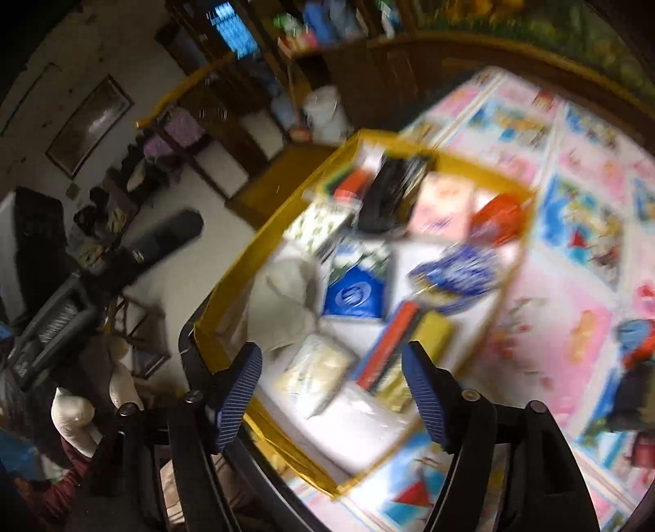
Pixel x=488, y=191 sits 8.0 inches from the camera.
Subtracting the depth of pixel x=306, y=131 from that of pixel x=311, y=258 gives -60.2 inches.
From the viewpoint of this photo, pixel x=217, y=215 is 75.0 inches away.
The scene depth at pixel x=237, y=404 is 3.2 inches.
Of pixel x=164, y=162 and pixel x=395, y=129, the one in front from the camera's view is pixel x=395, y=129.
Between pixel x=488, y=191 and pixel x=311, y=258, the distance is 7.5 inches.
